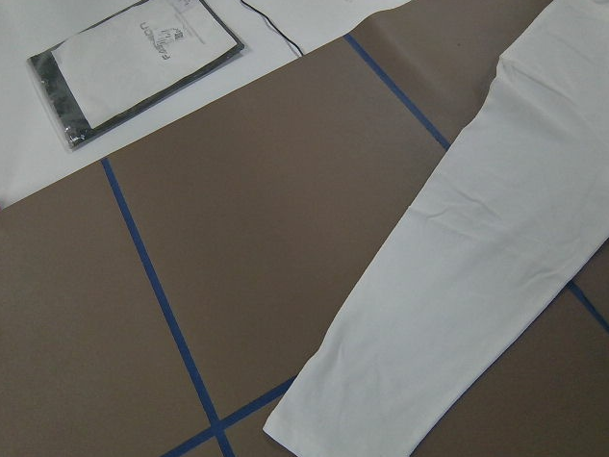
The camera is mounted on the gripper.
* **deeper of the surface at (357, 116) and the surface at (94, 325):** the surface at (357, 116)
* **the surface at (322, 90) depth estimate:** 636 millimeters
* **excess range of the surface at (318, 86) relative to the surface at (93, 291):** 97 millimeters
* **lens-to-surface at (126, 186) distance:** 604 millimeters
